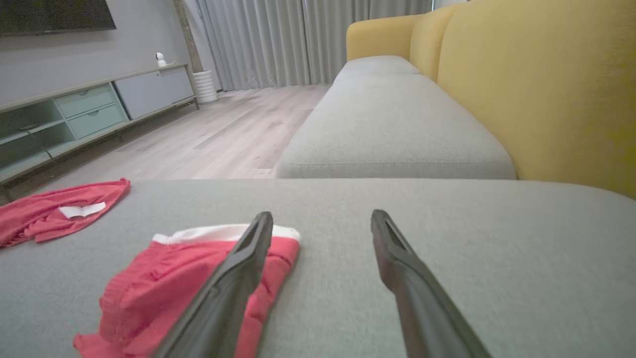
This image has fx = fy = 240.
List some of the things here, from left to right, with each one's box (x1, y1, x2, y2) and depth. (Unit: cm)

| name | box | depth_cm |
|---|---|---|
| TV cabinet | [0, 64, 198, 189] | 215.1 |
| red cloth garment | [73, 224, 300, 358] | 17.7 |
| white plant pot | [193, 71, 218, 104] | 306.4 |
| gray curtain | [198, 0, 432, 90] | 341.5 |
| yellow and gray sofa | [277, 0, 636, 198] | 49.6 |

